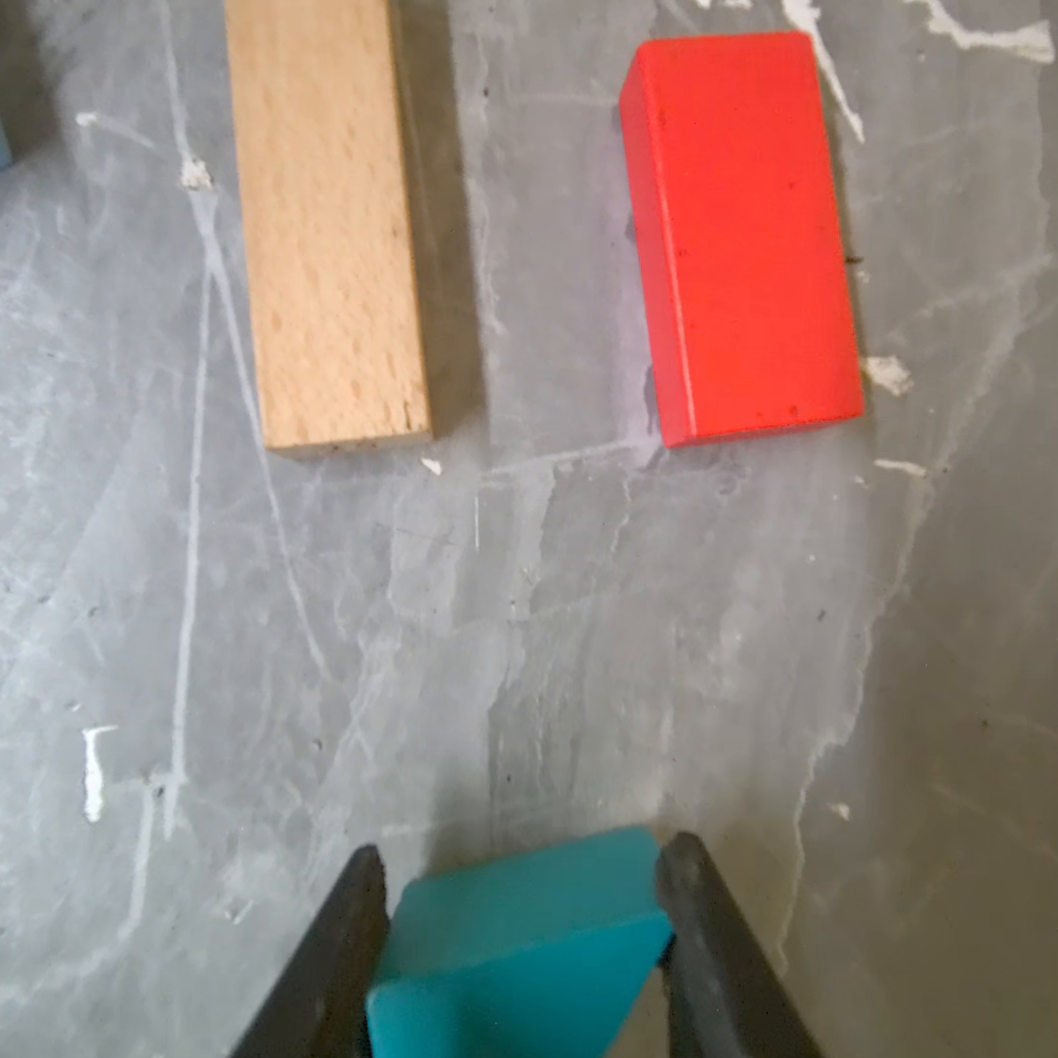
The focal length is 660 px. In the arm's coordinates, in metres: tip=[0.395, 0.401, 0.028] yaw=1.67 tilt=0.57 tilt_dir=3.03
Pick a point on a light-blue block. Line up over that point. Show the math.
Light-blue block: at (525, 944)
Where the gripper would land: (498, 873)
Error right in the image ≈ 0.003 m
Error up in the image ≈ -0.003 m
Image right, in the arm's axes = (cos(yaw), sin(yaw)) = (cos(1.67), sin(1.67)) = (-0.099, 0.995)
Image up, in the arm's axes = (-sin(yaw), cos(yaw)) = (-0.995, -0.099)
Move = error right × image right + error up × image up = 0.003 × (-0.099, 0.995) + (-0.003) × (-0.995, -0.099) = (0.003, 0.003) m
New position = tip + move = (0.395, 0.401) + (0.003, 0.003) = (0.398, 0.404) m
Distance to move = √(0.003² + 0.003²) = 0.004 m
Lined up already (within 0.02 m)? 0.004 < 0.02, so yes
